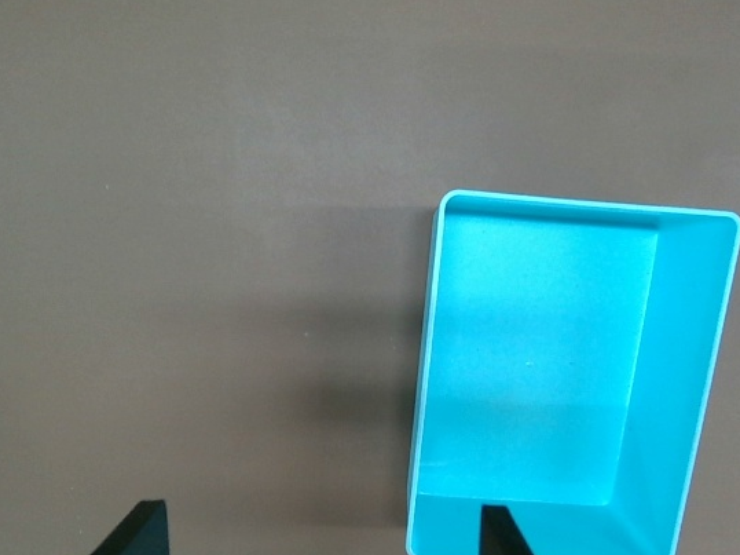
Question: What direction, left or right, puts the gripper in line with the cyan bin at <581, 204>?
Answer: Right.

Question: In the end effector frame, what up/down move lines me up with the cyan bin at <581, 204> in centimetres?
Answer: 12.3 cm up.

Question: How much approach distance remains between the fingertips and the cyan bin at <581, 204> in centimetres?
Answer: 26.1 cm.

